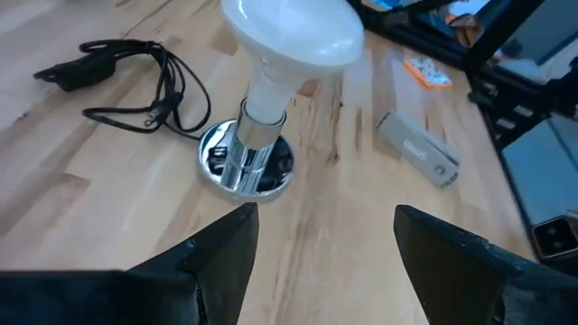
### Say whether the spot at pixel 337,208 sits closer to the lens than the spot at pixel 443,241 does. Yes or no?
no

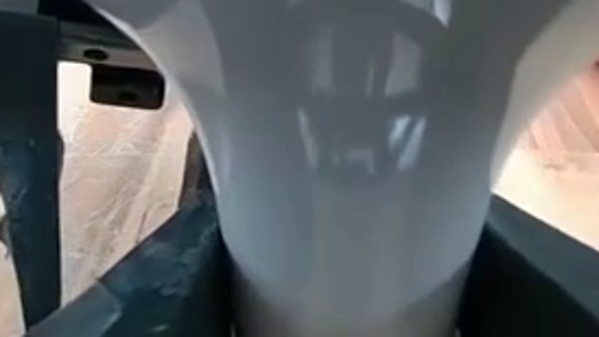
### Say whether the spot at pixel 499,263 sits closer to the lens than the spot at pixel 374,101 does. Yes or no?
no

